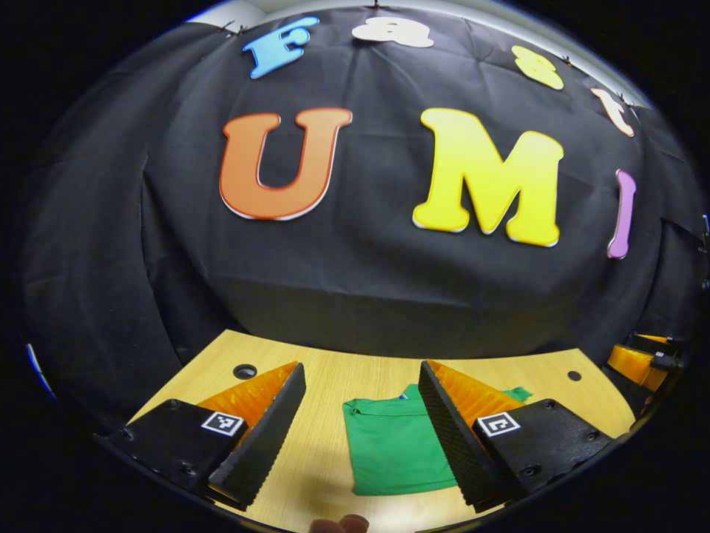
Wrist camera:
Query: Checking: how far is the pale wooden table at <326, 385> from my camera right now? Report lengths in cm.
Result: ~39.9 cm
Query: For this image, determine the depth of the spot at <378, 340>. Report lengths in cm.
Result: ~49.8 cm
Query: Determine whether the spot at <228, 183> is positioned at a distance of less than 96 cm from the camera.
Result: Yes
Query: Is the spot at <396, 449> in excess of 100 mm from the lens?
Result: Yes
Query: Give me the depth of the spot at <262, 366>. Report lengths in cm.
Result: ~42.8 cm
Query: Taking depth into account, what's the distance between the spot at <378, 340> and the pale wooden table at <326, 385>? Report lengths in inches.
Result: ~6.4 in
